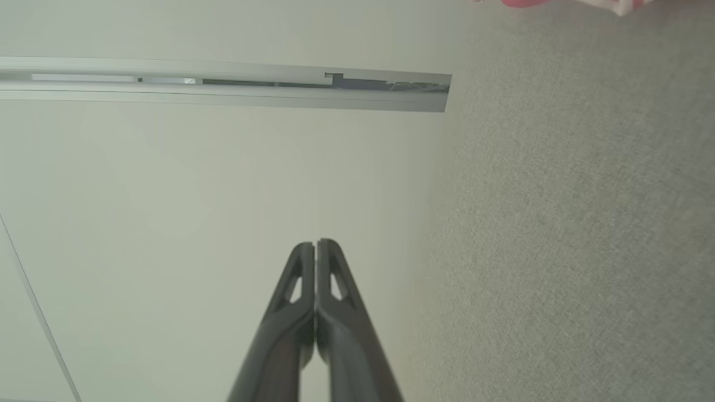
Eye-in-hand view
Q: How far away from the viewer does the metal rail seen at (129,85) sit, in cm?
A: 69.8 centimetres
Q: what is distance between the point at (229,307) and the point at (64,145)
Answer in cm.
A: 54.1 centimetres
Q: i need the depth for the point at (580,30)
Answer in cm.
A: 22.5 centimetres
